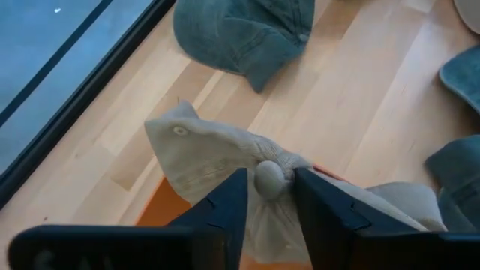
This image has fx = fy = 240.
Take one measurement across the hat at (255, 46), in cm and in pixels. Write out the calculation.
Real size ≈ 19.4 cm
Opposite edges: (180, 46), (304, 46)
Size in pixels = 304 - 180 = 124 px
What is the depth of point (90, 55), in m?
1.495
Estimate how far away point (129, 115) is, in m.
0.369
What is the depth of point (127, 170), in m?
0.344
